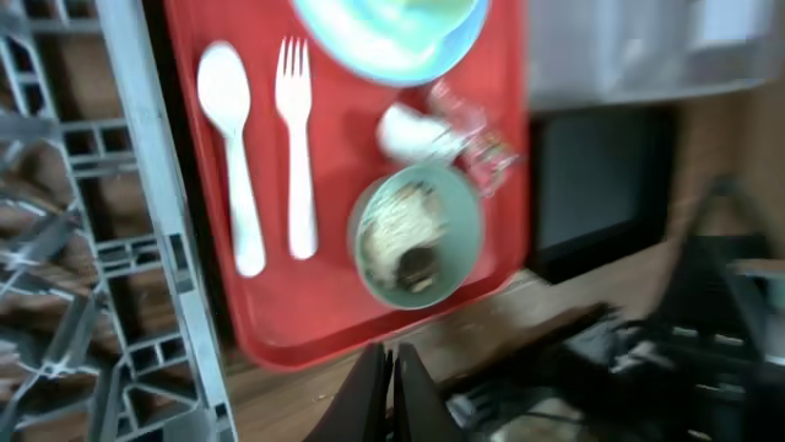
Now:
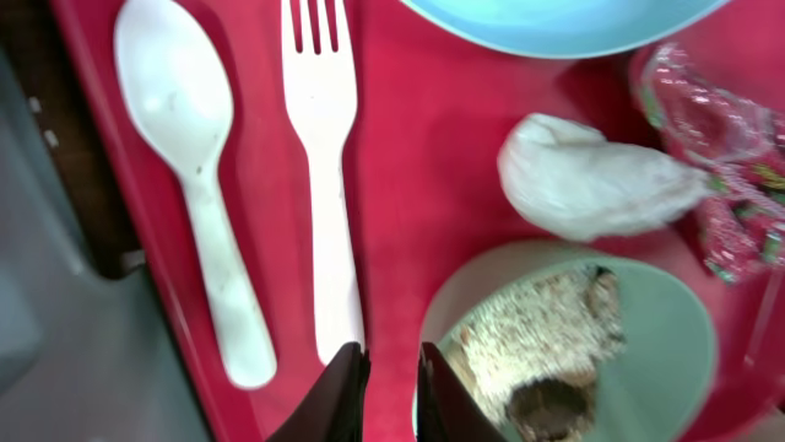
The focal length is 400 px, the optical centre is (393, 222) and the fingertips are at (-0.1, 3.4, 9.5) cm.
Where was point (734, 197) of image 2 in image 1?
[475, 153]
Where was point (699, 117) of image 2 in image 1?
[456, 114]
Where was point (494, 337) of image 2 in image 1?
[384, 228]
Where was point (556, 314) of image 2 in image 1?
[412, 214]
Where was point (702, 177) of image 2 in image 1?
[460, 139]
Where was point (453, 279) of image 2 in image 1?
[360, 199]
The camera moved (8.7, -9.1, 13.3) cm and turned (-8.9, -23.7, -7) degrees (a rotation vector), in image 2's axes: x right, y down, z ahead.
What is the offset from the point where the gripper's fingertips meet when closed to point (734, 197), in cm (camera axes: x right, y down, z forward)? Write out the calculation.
In image 1: (475, 153)
Lens distortion: small
Without the rotation = (475, 153) rotated by (8.9, 23.7, 7) degrees = (700, 89)
Disparity in y = 89 - 197 = -108 px
Pixels from centre = 89 - 222 = -133 px
Depth = (focal length × move down - pixels from centre × move ahead) / disparity = (400 × (-9.1) - (-133) × 13.3) / (-108) = (-3640 - (-1768.9)) / (-108) = -1871.1 / (-108) = 17.3 cm
Right of the camera ≈ 15.0 cm
Down from the camera ≈ -1.1 cm
From the fingertips = (right, down, depth) - fingertips = (15.0, -1.1, 17.3) - (-0.1, 3.4, 9.5) = (15.1, -4.5, 7.8) cm
Between the fingers? no
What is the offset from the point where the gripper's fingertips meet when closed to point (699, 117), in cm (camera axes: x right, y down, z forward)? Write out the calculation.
In image 1: (456, 114)
Lens distortion: small
Without the rotation = (456, 114) rotated by (8.9, 23.7, 7) degrees = (682, 38)
Disparity in y = 38 - 117 = -79 px
Pixels from centre = 38 - 222 = -184 px
Depth = (focal length × move down - pixels from centre × move ahead) / disparity = (400 × (-9.1) - (-184) × 13.3) / (-79) = (-3640 - (-2447.2)) / (-79) = -1192.8 / (-79) = 15.1 cm
Right of the camera ≈ 11.7 cm
Down from the camera ≈ -4.0 cm
From the fingertips = (right, down, depth) - fingertips = (11.7, -4.0, 15.1) - (-0.1, 3.4, 9.5) = (11.8, -7.4, 5.6) cm
Between the fingers? no
